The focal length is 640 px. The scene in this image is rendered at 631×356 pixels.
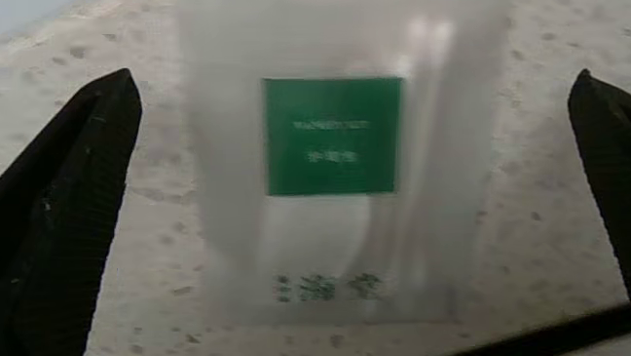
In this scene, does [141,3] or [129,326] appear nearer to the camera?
[141,3]

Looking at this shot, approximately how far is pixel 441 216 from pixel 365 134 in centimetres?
3.0

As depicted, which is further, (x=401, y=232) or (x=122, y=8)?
(x=401, y=232)

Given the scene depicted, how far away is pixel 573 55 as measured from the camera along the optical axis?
0.443ft

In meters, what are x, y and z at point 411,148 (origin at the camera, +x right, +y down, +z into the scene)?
(0.021, -0.007, 0.144)

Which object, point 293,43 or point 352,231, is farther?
point 352,231

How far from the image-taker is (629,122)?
0.106m

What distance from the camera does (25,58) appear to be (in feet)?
0.442

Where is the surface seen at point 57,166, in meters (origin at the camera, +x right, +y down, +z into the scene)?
(-0.040, -0.002, 0.098)

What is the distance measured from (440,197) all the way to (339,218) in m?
0.025

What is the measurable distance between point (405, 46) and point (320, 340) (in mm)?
89

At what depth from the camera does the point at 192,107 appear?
0.140 meters

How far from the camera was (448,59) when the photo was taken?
0.435ft

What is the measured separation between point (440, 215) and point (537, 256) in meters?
0.030

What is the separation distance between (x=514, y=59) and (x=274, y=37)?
52 mm

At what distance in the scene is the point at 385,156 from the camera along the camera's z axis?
0.476 feet

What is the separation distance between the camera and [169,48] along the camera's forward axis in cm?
13.3

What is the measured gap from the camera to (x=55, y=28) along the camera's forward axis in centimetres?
13.2

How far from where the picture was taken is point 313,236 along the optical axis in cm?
15.7

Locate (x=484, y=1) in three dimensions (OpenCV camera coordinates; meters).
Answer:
(0.034, -0.036, 0.127)

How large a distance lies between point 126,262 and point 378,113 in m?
0.076
